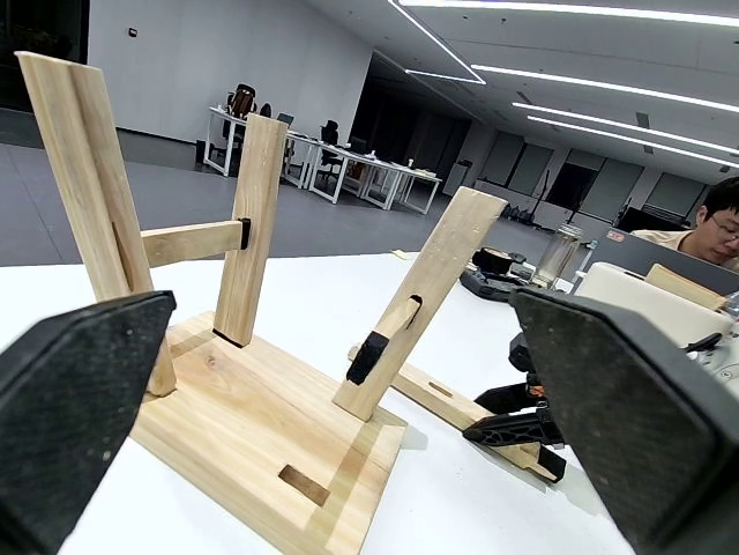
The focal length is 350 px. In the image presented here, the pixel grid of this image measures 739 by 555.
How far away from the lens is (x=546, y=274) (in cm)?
94.0

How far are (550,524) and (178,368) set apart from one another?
342 mm

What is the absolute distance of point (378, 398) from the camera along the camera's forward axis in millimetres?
308

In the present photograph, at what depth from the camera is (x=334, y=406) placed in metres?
0.319

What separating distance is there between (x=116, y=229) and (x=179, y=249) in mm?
48

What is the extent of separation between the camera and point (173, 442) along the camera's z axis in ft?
0.774

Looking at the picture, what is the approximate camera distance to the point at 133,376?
0.255 feet

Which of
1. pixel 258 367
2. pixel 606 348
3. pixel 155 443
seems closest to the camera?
pixel 606 348

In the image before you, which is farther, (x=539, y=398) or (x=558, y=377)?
(x=539, y=398)

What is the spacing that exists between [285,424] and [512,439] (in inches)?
8.36

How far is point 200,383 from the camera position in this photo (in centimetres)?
29.1

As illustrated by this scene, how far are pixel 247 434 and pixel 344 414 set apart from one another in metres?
0.088

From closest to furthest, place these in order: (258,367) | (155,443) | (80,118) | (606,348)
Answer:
1. (606,348)
2. (80,118)
3. (155,443)
4. (258,367)

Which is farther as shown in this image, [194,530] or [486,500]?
[486,500]

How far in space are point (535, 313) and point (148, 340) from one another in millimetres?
92

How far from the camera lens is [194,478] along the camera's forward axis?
0.741 ft

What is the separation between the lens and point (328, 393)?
33.5 cm

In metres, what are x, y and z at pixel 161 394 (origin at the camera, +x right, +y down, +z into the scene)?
(-0.154, 0.079, 0.266)

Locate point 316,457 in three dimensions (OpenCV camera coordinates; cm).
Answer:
(-3.6, 12.4, 26.0)

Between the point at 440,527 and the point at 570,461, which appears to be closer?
the point at 440,527

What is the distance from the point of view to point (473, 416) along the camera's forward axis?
14.37 inches

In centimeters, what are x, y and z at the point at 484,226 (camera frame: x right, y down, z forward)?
(9.1, -5.0, 26.7)

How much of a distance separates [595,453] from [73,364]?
94mm
